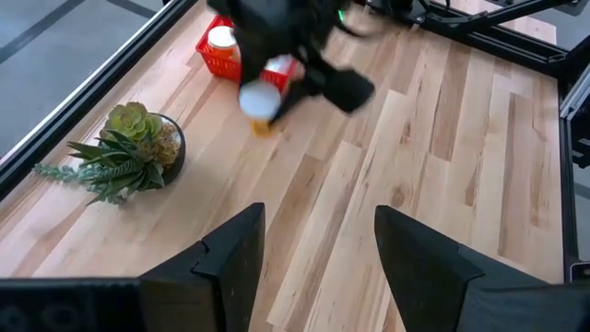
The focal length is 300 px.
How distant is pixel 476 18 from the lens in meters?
0.580

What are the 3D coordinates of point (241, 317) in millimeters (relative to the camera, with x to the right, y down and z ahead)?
(-15, 41, 81)

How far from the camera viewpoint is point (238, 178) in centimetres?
42.2

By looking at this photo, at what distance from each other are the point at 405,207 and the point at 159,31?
50.4cm

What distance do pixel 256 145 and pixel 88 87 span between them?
0.265 meters

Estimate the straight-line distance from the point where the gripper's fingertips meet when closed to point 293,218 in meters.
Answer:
0.300

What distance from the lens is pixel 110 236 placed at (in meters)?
0.366

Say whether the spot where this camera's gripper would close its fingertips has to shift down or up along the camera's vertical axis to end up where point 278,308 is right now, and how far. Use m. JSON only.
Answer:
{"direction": "down", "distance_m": 0.147}

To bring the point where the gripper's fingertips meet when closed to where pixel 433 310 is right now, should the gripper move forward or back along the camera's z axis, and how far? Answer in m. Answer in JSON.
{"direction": "back", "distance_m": 0.038}

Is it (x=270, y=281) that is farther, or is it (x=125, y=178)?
(x=270, y=281)

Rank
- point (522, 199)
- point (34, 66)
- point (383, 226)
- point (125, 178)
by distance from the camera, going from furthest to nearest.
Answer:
point (34, 66), point (522, 199), point (125, 178), point (383, 226)

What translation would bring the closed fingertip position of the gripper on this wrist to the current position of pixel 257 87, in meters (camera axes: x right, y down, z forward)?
(-0.054, -0.110, 0.224)

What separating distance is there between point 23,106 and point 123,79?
1.342 m

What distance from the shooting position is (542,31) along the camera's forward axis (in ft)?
2.197

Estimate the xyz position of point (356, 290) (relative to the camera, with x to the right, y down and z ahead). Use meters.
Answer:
(0.074, 0.153, 0.373)

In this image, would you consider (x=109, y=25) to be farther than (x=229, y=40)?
Yes

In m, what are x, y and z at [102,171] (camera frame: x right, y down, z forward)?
(-0.208, 0.003, 0.318)

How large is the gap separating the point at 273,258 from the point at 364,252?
12.1 cm

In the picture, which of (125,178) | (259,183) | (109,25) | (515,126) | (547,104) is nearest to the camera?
(125,178)

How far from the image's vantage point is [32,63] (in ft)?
4.868

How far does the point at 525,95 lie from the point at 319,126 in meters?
0.425

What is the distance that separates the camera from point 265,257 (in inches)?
14.87

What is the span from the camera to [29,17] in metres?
1.614

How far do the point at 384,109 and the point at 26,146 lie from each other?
0.528 metres

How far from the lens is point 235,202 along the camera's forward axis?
40.6 centimetres

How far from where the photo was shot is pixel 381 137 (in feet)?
1.591

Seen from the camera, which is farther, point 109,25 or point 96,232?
point 109,25
